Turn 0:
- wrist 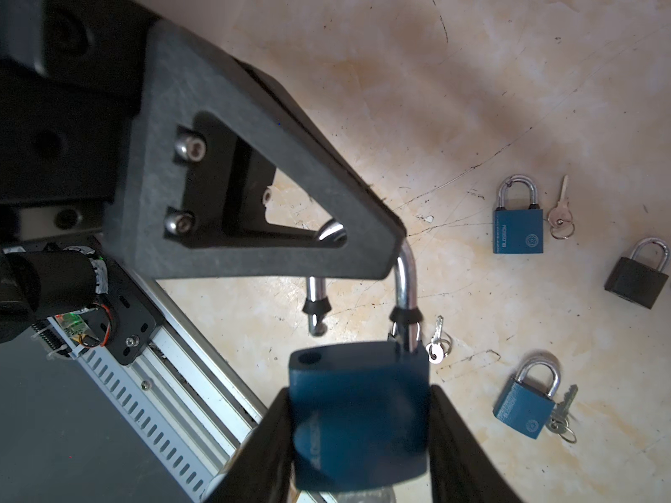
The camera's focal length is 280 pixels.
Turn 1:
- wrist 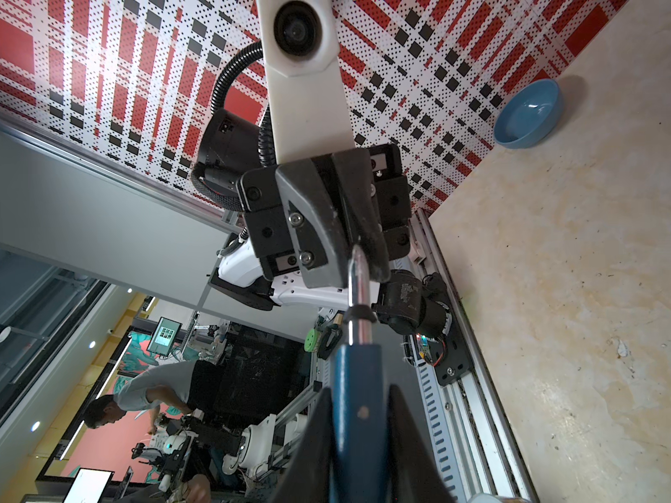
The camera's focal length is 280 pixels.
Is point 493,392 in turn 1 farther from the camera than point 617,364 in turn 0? yes
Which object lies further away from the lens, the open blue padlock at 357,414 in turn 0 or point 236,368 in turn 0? point 236,368 in turn 0
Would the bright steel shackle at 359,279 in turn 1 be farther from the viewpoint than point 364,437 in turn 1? yes
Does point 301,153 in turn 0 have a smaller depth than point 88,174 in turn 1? yes
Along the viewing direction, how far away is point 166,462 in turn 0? 33 cm
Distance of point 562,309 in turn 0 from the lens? 23 cm
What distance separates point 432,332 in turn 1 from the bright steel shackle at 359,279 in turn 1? 44 cm
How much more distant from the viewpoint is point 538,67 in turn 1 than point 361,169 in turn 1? 39 cm
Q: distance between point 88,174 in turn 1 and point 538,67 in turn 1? 100 cm
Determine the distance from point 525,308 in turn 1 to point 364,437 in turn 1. 42 cm
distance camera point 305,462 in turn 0 9 cm
